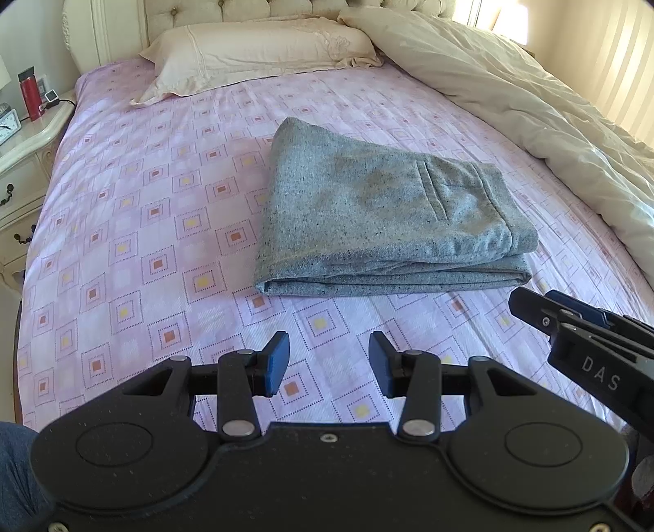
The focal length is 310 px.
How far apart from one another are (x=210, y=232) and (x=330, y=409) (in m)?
0.21

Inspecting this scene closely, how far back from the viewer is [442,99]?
0.63 meters

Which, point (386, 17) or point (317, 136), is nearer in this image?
point (317, 136)

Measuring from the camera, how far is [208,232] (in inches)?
11.87

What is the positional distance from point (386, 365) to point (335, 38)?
2.819ft

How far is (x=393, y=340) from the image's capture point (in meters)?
0.25

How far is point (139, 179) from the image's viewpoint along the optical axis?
0.35m

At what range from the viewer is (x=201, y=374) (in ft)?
0.29

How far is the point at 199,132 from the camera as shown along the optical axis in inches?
16.66

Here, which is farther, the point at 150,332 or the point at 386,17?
the point at 386,17

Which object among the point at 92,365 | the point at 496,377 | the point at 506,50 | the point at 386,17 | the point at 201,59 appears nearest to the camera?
the point at 496,377

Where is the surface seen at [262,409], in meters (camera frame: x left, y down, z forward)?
(0.048, 0.104, 0.204)

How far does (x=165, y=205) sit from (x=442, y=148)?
42.5cm

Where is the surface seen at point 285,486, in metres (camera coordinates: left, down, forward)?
(0.008, 0.040, 0.045)

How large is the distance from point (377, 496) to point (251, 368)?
0.06 m

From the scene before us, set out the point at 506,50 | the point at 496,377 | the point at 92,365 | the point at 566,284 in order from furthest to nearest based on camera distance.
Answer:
the point at 506,50 > the point at 566,284 > the point at 92,365 > the point at 496,377

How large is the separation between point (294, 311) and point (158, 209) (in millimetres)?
207

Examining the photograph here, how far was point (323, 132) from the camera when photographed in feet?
1.21

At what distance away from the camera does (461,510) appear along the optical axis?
0.04 meters

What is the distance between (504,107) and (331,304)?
63.1 centimetres

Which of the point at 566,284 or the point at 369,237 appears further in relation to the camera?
the point at 566,284

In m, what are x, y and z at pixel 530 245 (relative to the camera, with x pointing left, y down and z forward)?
(-0.212, -0.022, 0.270)

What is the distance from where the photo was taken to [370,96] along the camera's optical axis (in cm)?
57.5
